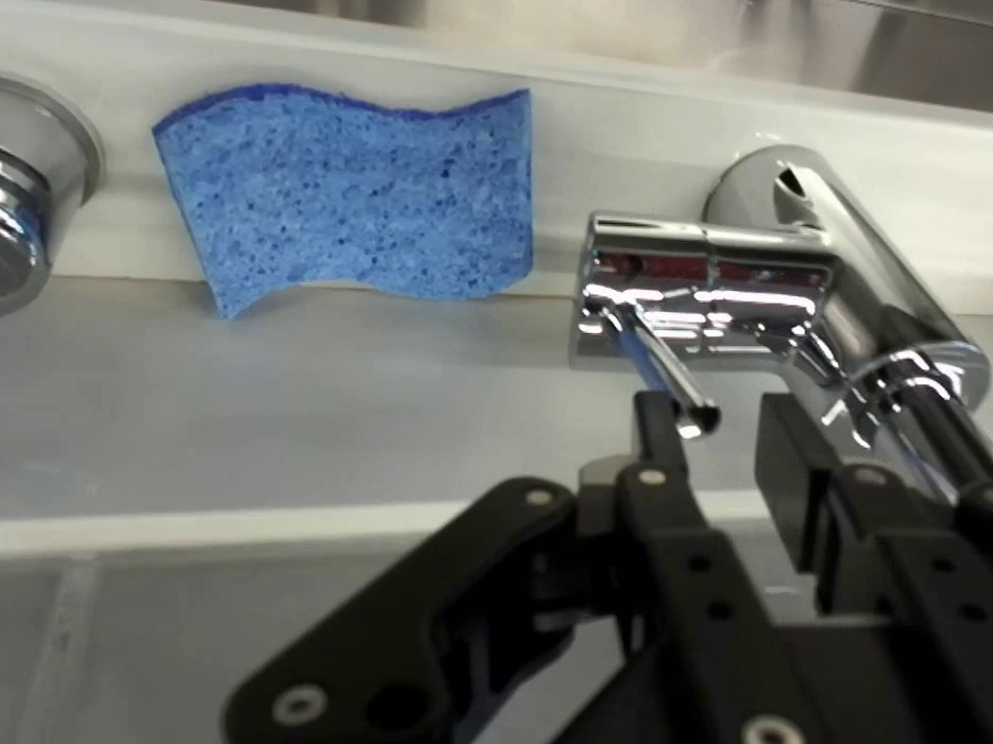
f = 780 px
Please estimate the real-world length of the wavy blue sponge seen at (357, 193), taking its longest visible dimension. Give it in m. 0.105
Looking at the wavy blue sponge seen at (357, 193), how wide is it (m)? 0.061
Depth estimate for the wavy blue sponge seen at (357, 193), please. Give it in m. 0.243
